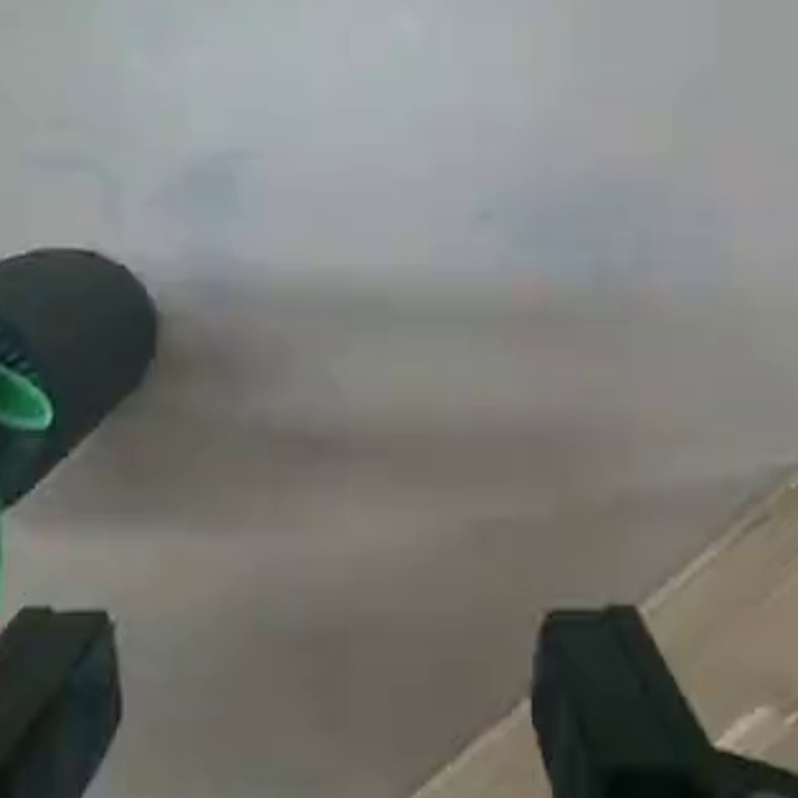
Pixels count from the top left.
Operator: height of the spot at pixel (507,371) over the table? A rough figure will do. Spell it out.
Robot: Zero millimetres.
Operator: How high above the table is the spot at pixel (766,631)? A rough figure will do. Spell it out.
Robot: One hundred millimetres.
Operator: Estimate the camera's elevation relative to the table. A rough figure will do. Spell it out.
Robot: Five hundred fifty-six millimetres.
